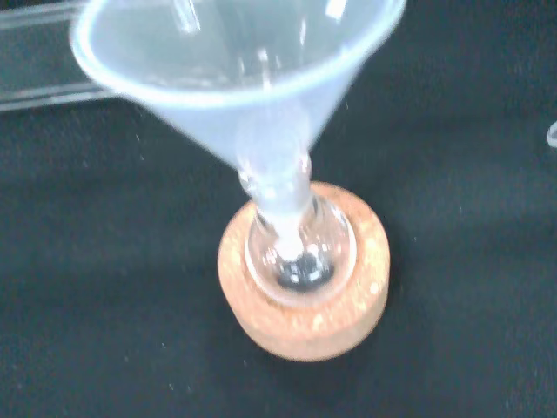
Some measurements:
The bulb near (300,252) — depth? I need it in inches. 8.6 in
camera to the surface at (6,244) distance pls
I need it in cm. 30.2 cm
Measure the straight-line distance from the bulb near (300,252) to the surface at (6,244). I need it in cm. 18.2 cm
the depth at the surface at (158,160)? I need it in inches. 12.6 in
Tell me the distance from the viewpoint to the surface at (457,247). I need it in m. 0.263 m
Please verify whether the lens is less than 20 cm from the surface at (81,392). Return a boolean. false
